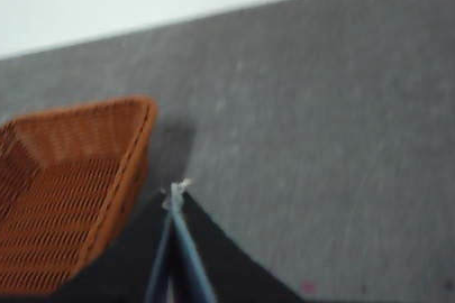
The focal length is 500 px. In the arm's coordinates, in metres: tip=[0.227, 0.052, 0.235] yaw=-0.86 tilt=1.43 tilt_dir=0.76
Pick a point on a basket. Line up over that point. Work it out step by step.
Basket: pixel (25, 208)
Spot straight below the gripper: below the picture
Gap right in the picture ~ -0.219 m
Gap up in the picture ~ 0.288 m
Picture right, in the arm's axes = (cos(yaw), sin(yaw)) = (cos(-0.86), sin(-0.86)) = (0.652, -0.758)
Picture up, in the arm's axes = (-sin(yaw), cos(yaw)) = (0.758, 0.652)
Move = gap right * picture right + gap up * picture up = -0.219 * (0.652, -0.758) + 0.288 * (0.758, 0.652) = (0.076, 0.354) m
Target = tip + move = (0.227, 0.052) + (0.076, 0.354) = (0.303, 0.406) m
Length of the move = sqrt(0.076**2 + 0.354**2) = 0.362 m
Lined up already (within 0.02 m)? 0.362 >= 0.02, so no
